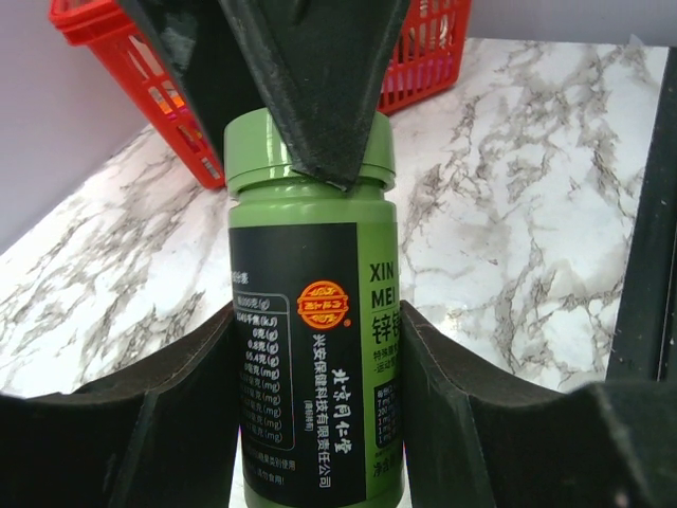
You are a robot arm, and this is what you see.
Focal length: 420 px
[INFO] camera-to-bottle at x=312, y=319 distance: 10 cm
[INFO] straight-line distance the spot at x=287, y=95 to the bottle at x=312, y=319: 5 cm
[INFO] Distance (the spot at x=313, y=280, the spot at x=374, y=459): 5 cm
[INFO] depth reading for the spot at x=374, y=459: 11 cm
